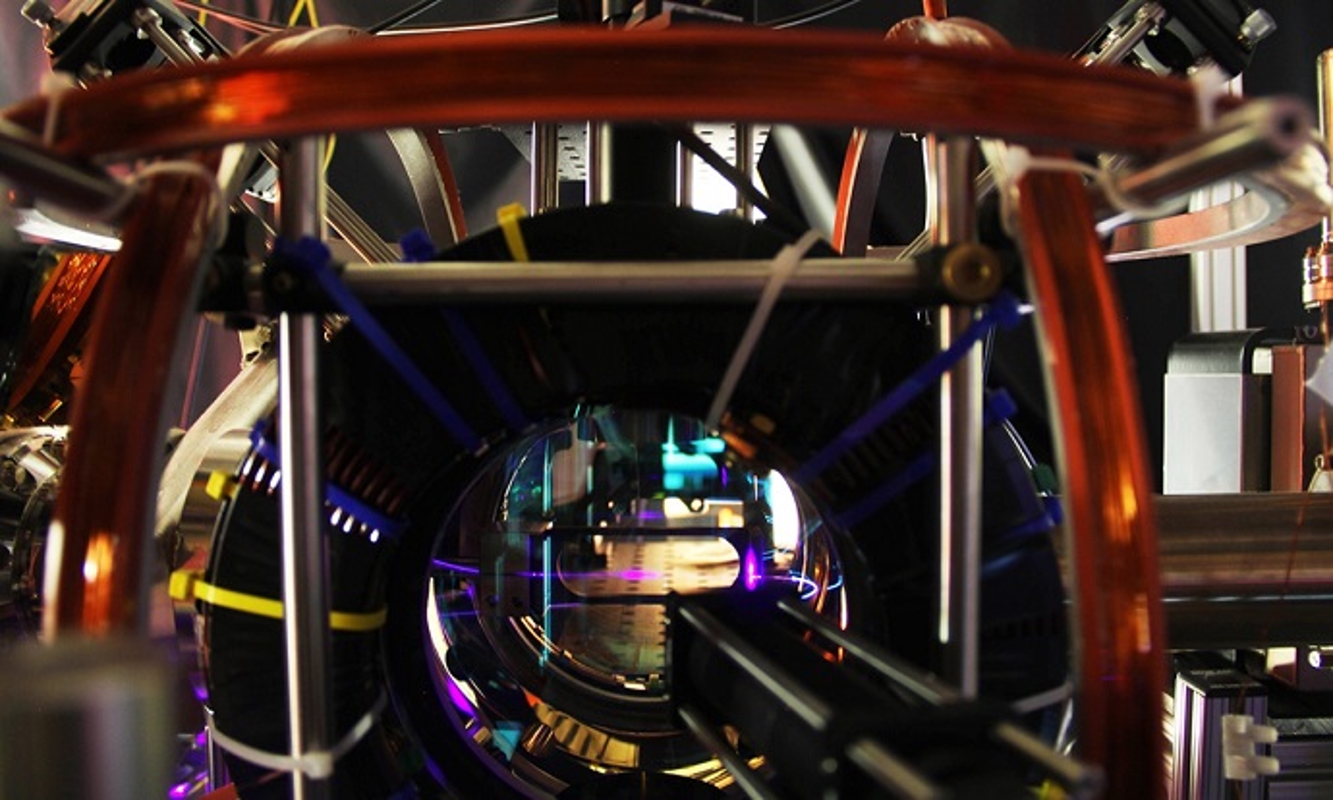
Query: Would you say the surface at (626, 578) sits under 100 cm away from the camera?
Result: yes
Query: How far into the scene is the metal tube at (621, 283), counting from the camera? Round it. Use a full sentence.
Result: The camera sees the metal tube at (621, 283) at a depth of 45 cm.
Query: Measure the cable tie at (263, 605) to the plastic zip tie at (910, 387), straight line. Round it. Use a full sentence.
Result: Measured point to point, the cable tie at (263, 605) and the plastic zip tie at (910, 387) are 25 cm apart.
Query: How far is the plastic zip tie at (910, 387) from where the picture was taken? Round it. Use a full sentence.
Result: The camera sees the plastic zip tie at (910, 387) at a depth of 48 cm.
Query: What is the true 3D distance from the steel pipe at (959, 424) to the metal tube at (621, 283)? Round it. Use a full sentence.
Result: Taking depth into account, the steel pipe at (959, 424) and the metal tube at (621, 283) are 13 cm apart.
